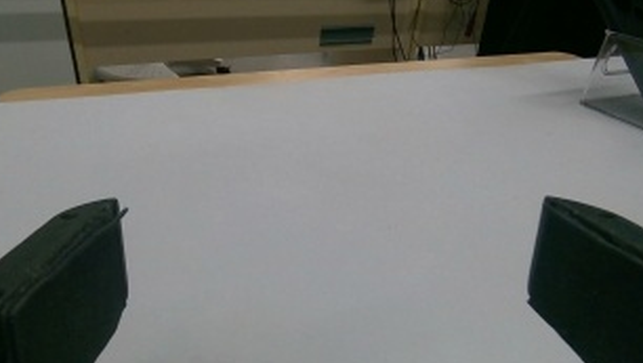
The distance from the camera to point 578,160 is 379 millimetres.
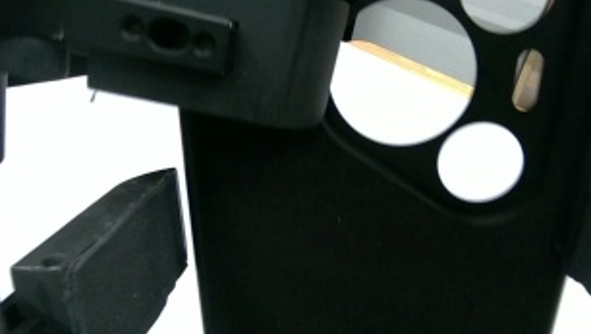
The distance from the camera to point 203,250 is 90 millimetres.
